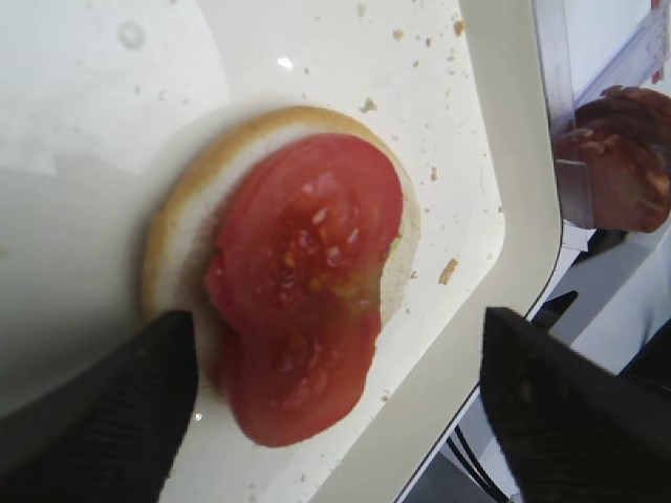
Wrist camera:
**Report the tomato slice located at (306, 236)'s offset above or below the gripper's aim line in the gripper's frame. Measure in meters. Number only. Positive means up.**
0.021

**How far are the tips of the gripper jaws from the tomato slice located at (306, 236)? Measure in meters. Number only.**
0.029

